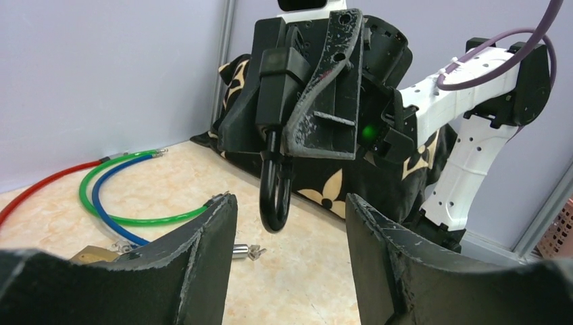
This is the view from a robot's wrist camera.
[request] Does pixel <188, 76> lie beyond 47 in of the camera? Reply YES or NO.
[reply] NO.
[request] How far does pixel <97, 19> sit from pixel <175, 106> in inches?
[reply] They're about 12.7 in apart.
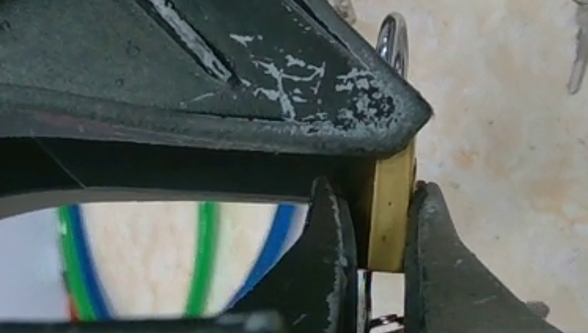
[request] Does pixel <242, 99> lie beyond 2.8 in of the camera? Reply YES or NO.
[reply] YES.
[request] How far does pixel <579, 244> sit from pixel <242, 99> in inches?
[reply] They're about 7.9 in apart.
